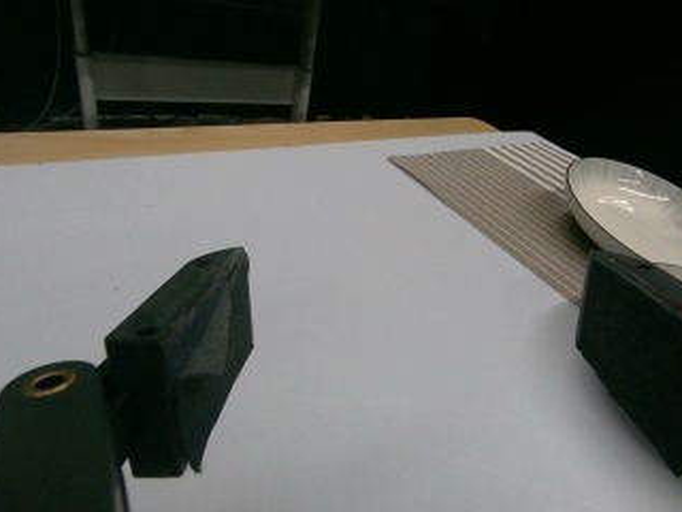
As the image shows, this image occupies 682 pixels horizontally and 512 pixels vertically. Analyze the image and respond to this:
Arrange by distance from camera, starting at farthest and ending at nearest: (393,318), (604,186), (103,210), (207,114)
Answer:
(207,114), (604,186), (103,210), (393,318)

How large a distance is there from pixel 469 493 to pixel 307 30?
68.43 inches

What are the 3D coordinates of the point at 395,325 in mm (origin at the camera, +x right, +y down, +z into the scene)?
(33, 42, 278)

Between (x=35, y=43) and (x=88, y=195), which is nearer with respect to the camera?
(x=88, y=195)

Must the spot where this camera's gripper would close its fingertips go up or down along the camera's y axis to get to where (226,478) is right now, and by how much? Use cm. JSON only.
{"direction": "down", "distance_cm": 8.1}

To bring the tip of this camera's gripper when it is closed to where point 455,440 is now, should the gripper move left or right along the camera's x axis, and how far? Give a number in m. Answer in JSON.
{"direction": "right", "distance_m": 0.038}

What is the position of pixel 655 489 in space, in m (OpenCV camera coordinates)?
(0.155, 0.115, 0.216)

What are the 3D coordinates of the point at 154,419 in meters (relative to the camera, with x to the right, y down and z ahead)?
(-0.027, 0.024, 0.070)

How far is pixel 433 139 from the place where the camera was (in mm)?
551

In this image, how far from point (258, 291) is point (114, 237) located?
98mm

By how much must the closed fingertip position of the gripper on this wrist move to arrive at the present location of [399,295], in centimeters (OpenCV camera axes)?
(2.2, 1.8, 19.0)

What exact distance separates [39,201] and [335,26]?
1630 millimetres

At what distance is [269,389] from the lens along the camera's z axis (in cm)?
22.5

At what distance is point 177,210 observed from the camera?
33.3cm

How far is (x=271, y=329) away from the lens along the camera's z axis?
0.843 ft

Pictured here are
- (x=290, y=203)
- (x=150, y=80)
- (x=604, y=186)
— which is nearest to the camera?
(x=290, y=203)

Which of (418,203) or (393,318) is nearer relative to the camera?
(393,318)

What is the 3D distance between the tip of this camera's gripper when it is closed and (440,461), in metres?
0.133

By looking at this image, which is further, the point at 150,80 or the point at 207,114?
the point at 207,114

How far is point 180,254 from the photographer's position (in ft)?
0.965

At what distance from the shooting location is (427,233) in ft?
1.223

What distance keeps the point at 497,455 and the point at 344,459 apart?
76mm

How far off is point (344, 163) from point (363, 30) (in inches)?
60.11

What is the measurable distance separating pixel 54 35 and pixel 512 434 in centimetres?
162.1

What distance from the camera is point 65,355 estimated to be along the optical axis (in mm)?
218

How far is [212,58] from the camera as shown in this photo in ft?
5.310

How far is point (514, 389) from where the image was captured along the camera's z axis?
0.254m
